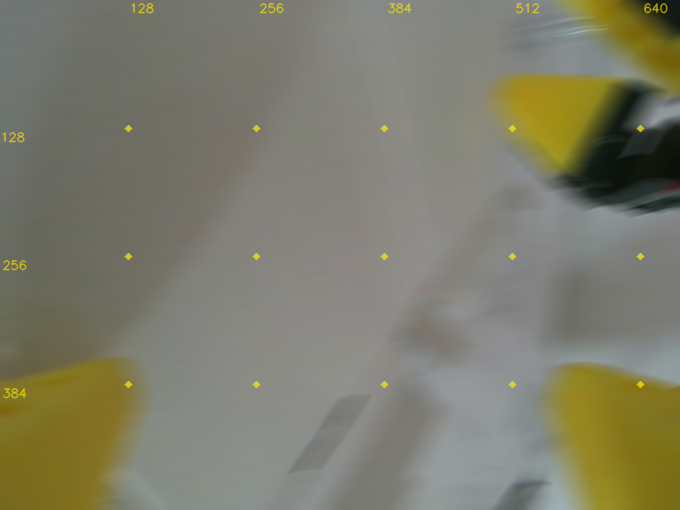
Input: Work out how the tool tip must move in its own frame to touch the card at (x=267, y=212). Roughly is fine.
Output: Left 25 millimeters, up 17 millimeters, forward 57 millimeters.
